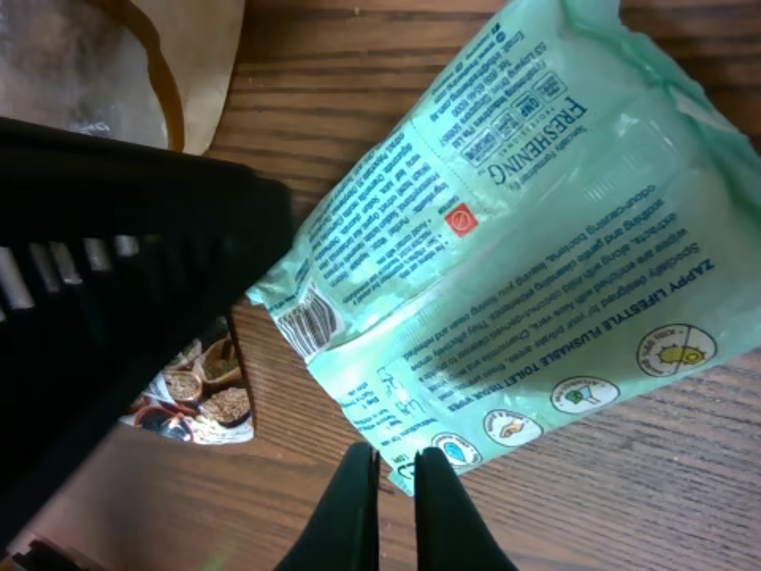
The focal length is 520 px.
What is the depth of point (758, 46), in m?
0.088
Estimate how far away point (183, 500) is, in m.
0.260
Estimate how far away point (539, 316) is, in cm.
9.7
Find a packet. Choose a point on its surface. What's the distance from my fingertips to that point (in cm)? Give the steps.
Where the fingertips would meet: pixel (412, 472), depth ≈ 9.5 cm
Packet: pixel (550, 254), depth ≈ 9.3 cm
Forward = object depth − fingertip depth = 9.3 − 9.5 = -0.2 cm
Right of the fingertips ≈ 2.5 cm
Down from the fingertips ≈ -4.0 cm
Distance = √(forward² + right² + down²) = √((-0.2)² + 2.5² + (-4.0)²) = 4.7 cm
